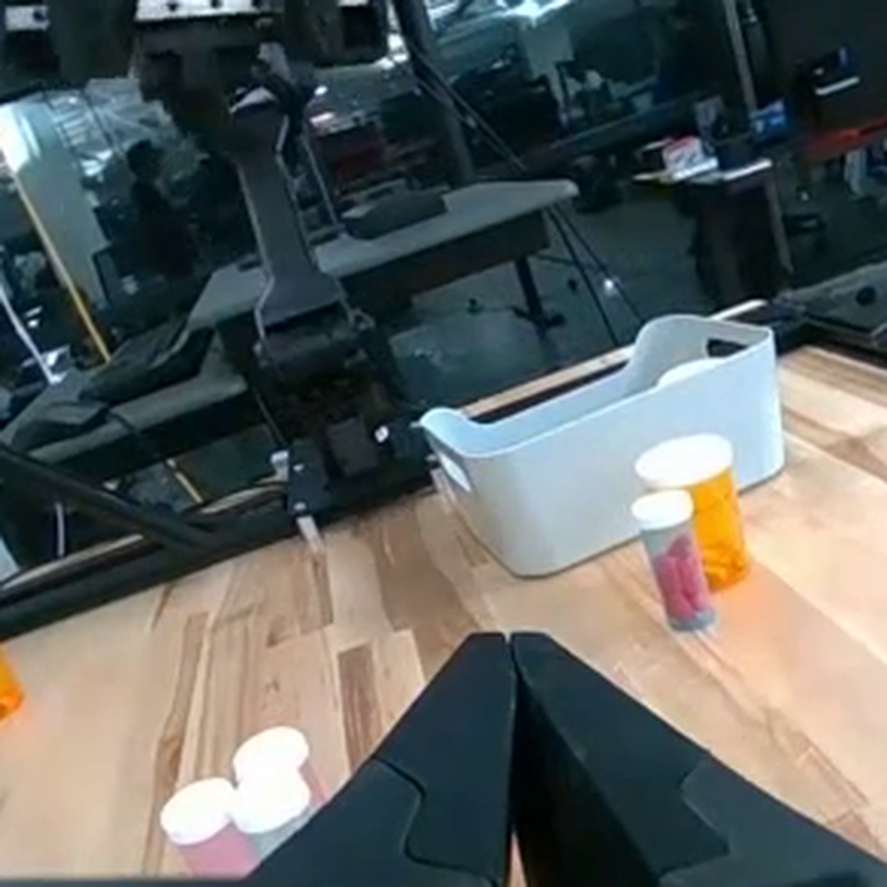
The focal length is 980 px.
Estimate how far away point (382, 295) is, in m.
1.090
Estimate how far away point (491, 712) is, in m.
0.083
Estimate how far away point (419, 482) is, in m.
0.746
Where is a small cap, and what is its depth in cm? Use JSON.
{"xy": [195, 818], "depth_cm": 33.6}
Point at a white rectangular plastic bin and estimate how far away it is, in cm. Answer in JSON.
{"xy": [537, 482], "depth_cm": 52.2}
